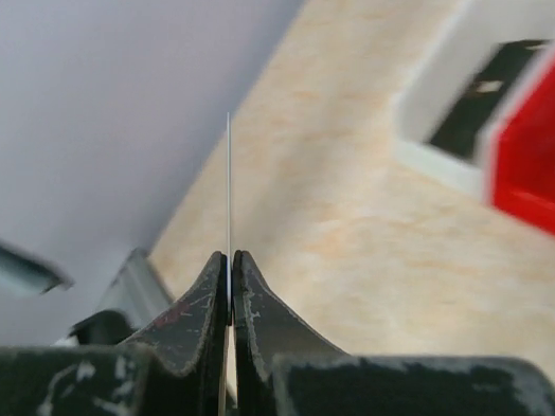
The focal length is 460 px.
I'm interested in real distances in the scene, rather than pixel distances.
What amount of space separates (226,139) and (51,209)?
0.325 meters

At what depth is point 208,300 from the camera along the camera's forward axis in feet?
0.323

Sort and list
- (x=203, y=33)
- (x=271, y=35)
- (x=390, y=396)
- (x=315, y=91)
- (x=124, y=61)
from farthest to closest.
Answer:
(x=271, y=35) > (x=203, y=33) > (x=124, y=61) > (x=315, y=91) > (x=390, y=396)

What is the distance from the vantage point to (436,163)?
43.5 centimetres

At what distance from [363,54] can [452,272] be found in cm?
34.0

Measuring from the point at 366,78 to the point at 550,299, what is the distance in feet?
1.157

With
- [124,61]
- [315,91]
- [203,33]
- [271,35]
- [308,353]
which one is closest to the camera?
[308,353]

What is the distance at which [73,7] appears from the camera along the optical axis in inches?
26.09

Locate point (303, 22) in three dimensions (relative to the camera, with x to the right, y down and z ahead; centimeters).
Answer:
(4.3, -31.4, 77.0)

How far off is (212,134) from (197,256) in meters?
0.261

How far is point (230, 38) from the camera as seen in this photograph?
31.73 inches

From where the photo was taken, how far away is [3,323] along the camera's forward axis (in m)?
0.795

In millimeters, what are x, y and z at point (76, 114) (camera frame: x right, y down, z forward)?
(-329, -153, 724)

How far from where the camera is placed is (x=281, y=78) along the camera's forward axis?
75.1 centimetres

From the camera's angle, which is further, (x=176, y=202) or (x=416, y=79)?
(x=176, y=202)

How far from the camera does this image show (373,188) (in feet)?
1.722

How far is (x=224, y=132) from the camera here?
81.1 centimetres

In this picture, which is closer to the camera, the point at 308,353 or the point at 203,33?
the point at 308,353

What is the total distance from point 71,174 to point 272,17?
1.498ft

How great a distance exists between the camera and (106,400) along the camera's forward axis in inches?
1.22

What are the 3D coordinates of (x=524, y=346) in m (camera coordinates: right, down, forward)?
(0.187, 0.105, 0.362)

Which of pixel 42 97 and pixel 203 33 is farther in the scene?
pixel 203 33

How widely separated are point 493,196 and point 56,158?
2.129 feet
